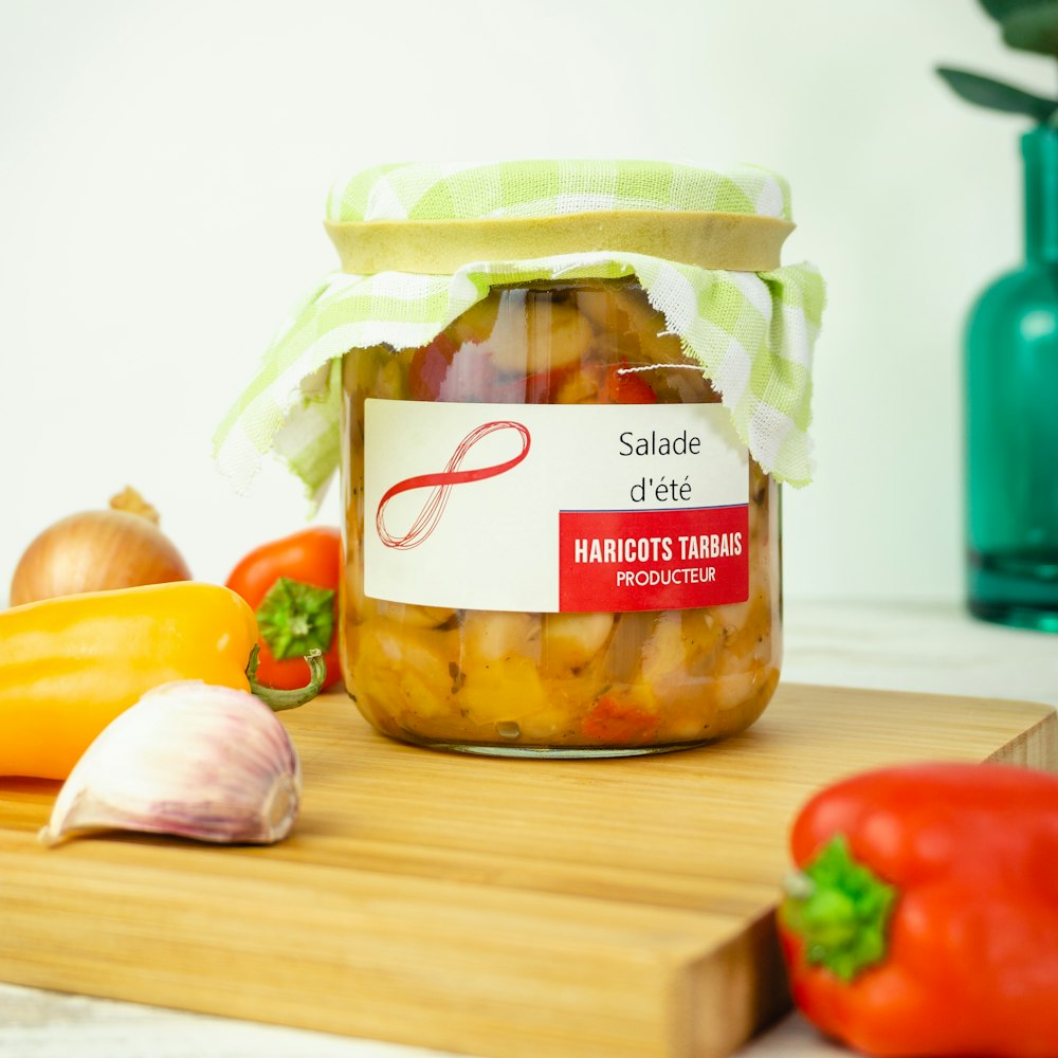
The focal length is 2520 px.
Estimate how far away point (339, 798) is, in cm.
45.4
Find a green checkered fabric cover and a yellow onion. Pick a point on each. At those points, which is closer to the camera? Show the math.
Green checkered fabric cover: at (421, 306), depth: about 46.4 cm
Yellow onion: at (99, 552), depth: about 60.4 cm
Comparison: 46.4 < 60.4
Closer to the camera: green checkered fabric cover
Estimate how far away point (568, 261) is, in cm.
45.4
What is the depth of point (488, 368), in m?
0.465
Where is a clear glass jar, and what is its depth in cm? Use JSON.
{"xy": [586, 546], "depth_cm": 46.5}
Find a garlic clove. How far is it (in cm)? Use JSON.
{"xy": [185, 771], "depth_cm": 42.1}
